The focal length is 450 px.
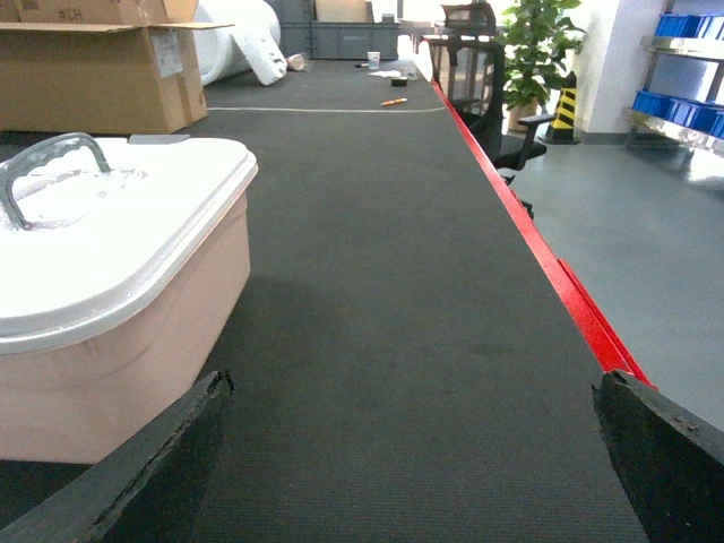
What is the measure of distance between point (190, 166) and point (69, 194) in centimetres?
10.0

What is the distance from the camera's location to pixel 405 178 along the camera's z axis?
89.3 centimetres

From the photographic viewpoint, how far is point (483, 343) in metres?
0.455

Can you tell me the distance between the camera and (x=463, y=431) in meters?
0.360

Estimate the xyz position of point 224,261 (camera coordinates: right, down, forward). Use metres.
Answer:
(-0.134, -0.018, 0.426)

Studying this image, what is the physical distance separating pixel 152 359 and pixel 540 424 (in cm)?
29.7

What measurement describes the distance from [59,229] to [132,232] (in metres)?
0.054

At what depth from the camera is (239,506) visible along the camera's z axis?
30.9 centimetres

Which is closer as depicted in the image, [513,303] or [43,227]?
[43,227]

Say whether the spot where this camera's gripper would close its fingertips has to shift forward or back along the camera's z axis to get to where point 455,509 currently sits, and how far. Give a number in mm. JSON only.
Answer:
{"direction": "forward", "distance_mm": 206}

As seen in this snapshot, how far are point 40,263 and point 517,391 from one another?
366 mm

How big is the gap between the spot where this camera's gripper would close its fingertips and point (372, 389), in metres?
0.307

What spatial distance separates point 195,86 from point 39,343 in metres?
1.236

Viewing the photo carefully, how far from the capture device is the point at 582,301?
1.689ft

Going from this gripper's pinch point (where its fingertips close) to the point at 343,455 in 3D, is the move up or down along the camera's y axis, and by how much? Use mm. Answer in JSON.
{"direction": "down", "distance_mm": 109}

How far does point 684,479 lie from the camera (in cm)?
7.4

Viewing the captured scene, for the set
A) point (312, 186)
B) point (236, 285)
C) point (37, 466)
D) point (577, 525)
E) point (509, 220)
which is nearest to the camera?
point (577, 525)

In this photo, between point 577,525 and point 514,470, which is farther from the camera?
point 514,470

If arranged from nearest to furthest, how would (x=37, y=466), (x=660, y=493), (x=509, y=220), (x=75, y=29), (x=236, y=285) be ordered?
(x=660, y=493)
(x=37, y=466)
(x=236, y=285)
(x=509, y=220)
(x=75, y=29)

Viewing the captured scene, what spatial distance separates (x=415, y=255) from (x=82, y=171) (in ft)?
1.283

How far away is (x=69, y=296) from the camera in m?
0.237

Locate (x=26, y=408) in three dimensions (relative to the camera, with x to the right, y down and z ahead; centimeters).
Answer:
(-20.6, 7.8, 27.4)

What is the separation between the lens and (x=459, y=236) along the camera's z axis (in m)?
0.671

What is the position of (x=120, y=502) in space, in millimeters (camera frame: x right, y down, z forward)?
(-37, 33, 68)

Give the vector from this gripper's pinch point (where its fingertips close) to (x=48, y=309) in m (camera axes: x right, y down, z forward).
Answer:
(-0.170, -0.009, 0.127)

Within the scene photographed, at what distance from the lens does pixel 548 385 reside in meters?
0.404

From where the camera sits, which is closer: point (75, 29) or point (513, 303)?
point (513, 303)
